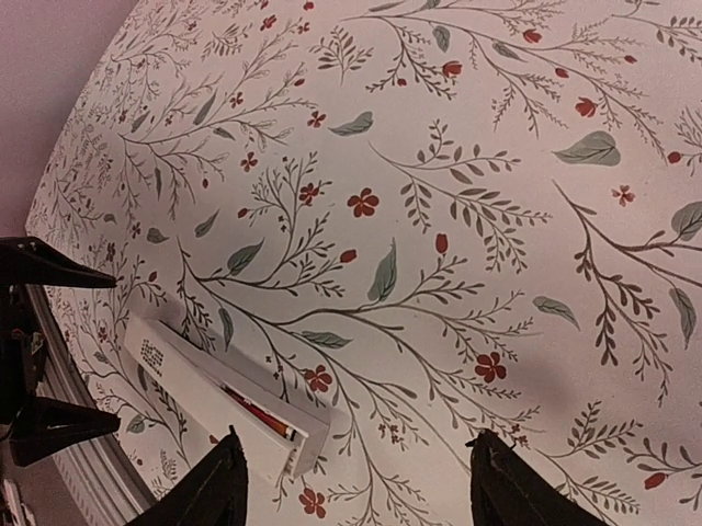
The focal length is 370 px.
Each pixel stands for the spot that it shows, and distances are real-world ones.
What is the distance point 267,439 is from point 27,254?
16.4 centimetres

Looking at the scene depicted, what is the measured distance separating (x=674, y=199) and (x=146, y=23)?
1.927 ft

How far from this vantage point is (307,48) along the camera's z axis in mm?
238

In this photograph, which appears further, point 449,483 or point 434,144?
point 434,144

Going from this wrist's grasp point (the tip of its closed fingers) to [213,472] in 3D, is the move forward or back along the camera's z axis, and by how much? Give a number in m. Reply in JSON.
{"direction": "back", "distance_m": 0.022}

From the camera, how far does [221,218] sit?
0.788 feet

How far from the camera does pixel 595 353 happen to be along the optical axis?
13.6cm

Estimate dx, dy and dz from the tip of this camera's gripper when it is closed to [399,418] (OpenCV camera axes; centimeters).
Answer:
(2.1, 2.3, 7.5)

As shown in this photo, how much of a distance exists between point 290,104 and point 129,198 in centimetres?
18.3

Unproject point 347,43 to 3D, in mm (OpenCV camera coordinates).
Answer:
(-4, -146, 224)

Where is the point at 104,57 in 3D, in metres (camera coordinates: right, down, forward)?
(-0.386, -0.316, 0.434)

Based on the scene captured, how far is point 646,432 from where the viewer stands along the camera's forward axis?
0.387 feet

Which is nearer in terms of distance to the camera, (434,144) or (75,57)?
(434,144)

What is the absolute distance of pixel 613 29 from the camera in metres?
0.15

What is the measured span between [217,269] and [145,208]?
0.12m

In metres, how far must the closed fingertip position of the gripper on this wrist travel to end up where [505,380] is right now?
0.09

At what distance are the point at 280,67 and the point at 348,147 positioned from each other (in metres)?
0.10

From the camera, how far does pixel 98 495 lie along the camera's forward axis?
0.867ft

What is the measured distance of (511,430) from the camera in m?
0.15

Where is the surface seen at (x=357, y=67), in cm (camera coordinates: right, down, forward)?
(0.3, -12.2, 21.6)

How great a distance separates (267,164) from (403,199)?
0.10 meters

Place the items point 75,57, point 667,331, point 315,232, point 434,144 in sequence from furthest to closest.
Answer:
point 75,57 → point 315,232 → point 434,144 → point 667,331

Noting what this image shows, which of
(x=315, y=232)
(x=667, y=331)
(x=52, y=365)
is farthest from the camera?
(x=52, y=365)

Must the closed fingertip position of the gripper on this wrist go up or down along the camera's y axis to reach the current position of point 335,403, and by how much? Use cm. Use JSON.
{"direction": "down", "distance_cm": 2.2}

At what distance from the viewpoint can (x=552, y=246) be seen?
15.3cm

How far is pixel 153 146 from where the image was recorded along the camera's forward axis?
29.9 cm

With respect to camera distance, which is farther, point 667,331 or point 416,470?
point 416,470
